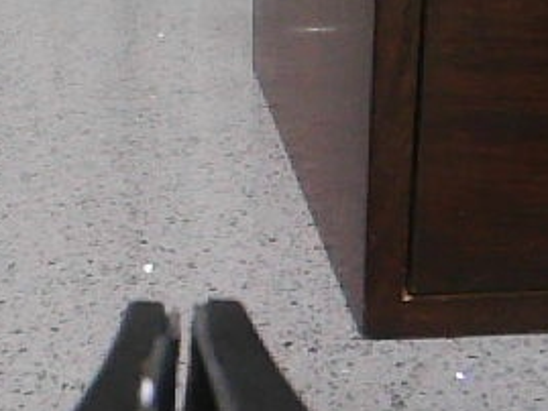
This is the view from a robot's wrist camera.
Which is at a greater distance from the camera, the spot at pixel (546,43) or the spot at pixel (280,167)?
A) the spot at pixel (280,167)
B) the spot at pixel (546,43)
A

What's the as-the-crow-flies distance from the spot at pixel (43,127) to the spot at pixel (546,43)?
A) 9.9 in
B) 5.5 in
A

How far do you reckon the spot at pixel (280,167) is from the spot at pixel (428,21)?
A) 3.5 in
B) 6.3 in
C) 11.5 in
D) 1.9 in
B

Would you say the spot at pixel (43,127) lies more than 10 in from where the camera is?
A) No
B) Yes
B

Can you tell if the spot at pixel (170,100) is closer to the camera than the spot at pixel (56,328)?
A) Yes
B) No
B

Please estimate how far the spot at pixel (170,100) lies from the spot at pixel (56,328).
A) 7.8 in
B) 3.8 in
A

From this vantage point, how far off is the spot at pixel (477,15)?
A) 10.4 in
B) 5.7 in
A

